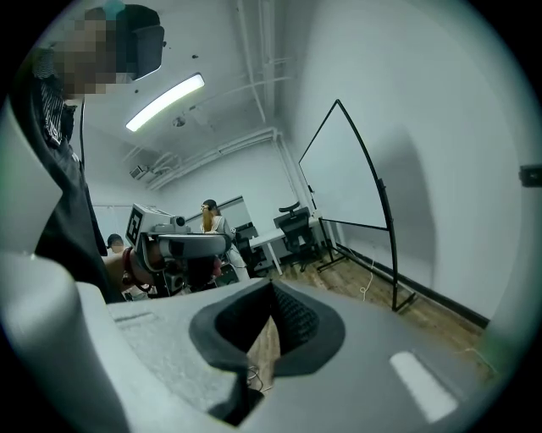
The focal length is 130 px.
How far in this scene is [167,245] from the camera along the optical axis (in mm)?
145

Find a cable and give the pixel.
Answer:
(368, 283)

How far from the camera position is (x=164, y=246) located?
0.478 ft

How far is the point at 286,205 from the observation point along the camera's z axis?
3.500 metres

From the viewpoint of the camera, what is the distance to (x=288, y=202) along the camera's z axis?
349.7 cm

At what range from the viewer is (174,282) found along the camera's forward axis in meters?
0.157

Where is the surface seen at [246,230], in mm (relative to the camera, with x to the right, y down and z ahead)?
(-772, 368, 3541)

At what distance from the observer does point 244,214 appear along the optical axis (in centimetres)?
360.0

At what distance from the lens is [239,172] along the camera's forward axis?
11.393 ft

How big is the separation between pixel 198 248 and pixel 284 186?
136.64 inches

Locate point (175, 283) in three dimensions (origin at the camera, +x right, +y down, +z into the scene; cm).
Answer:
(-15.5, 10.4, 15.8)

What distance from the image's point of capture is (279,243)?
324.3 centimetres

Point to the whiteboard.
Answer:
(346, 169)
